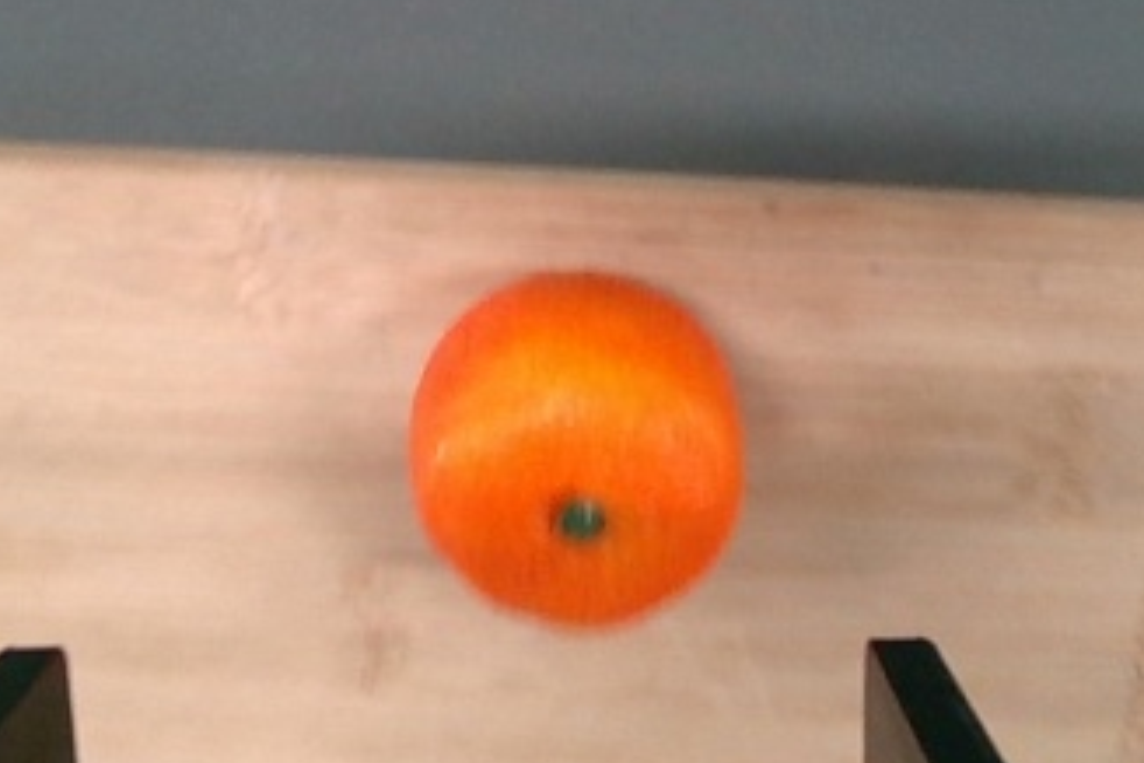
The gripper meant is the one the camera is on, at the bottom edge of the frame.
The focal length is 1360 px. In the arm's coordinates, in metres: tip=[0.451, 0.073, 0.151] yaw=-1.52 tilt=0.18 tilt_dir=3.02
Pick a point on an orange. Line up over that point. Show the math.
Orange: pixel (575, 421)
Spot straight below the gripper: (517, 427)
Offset right in the picture ≈ 0.011 m
Offset up in the picture ≈ 0.000 m
Picture right, in the arm's axes = (cos(yaw), sin(yaw)) = (cos(-1.52), sin(-1.52)) = (0.051, -0.999)
Picture up, in the arm's axes = (-sin(yaw), cos(yaw)) = (0.999, 0.051)
Move = offset right × picture right + offset up × picture up = 0.011 × (0.051, -0.999) + 0.000 × (0.999, 0.051) = (0.001, -0.011) m
New position = tip + move = (0.451, 0.073) + (0.001, -0.011) = (0.452, 0.062) m
Length of the move = √(0.001² + (-0.011)²) = 0.011 m
Lined up already (within 0.02 m)? 0.011 < 0.02, so yes
